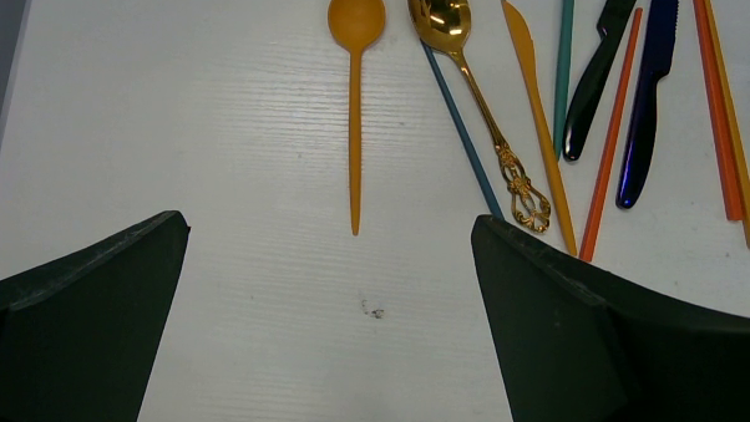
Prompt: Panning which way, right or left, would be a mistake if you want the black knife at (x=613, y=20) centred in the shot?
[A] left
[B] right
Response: A

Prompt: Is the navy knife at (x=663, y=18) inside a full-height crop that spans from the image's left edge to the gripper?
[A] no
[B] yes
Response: A

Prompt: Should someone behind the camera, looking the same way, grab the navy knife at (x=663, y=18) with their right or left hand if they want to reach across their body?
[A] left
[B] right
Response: A

